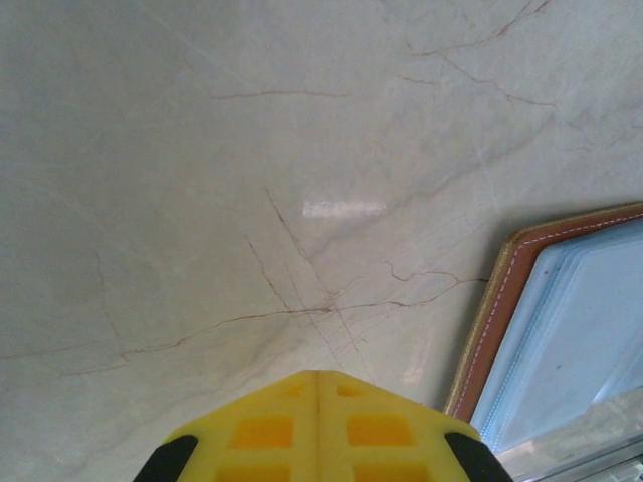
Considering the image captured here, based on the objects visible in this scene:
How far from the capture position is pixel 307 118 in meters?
0.071

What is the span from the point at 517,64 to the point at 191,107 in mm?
66

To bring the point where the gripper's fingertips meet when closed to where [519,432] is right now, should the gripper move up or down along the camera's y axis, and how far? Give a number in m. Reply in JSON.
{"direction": "down", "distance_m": 0.040}

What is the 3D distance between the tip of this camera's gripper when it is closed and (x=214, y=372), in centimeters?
2.6

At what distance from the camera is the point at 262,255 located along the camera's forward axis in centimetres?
8.3

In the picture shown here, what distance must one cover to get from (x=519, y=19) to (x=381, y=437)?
3.27 inches

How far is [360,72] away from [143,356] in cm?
7.4

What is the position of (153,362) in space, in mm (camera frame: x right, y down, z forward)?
(-37, 27, 88)

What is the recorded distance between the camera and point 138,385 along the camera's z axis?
0.090 meters

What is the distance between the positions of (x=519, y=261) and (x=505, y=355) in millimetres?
38

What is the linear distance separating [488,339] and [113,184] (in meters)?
0.110

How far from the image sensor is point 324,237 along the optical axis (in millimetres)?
87

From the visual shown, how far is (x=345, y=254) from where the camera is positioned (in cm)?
9.1

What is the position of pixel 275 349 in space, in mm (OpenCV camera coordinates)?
(-10, 27, 100)

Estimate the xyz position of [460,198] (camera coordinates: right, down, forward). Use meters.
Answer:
(0.035, -0.011, 0.095)

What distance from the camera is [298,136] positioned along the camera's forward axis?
7.2 cm

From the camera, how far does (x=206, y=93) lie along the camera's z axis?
0.207 ft

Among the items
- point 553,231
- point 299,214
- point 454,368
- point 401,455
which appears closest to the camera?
point 401,455

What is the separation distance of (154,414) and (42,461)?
1.04 inches

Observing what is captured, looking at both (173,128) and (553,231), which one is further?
(553,231)

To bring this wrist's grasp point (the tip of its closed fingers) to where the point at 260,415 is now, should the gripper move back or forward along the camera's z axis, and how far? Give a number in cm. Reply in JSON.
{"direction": "back", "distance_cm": 2.2}

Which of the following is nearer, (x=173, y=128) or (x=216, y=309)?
(x=173, y=128)

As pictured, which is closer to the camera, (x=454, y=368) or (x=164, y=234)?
(x=164, y=234)

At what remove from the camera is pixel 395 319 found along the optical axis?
4.36 inches

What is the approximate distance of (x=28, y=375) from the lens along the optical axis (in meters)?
0.078

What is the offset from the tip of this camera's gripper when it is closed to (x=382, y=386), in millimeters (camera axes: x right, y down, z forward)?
(21, 11, 34)

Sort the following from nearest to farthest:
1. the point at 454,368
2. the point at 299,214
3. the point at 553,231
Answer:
the point at 299,214 < the point at 553,231 < the point at 454,368
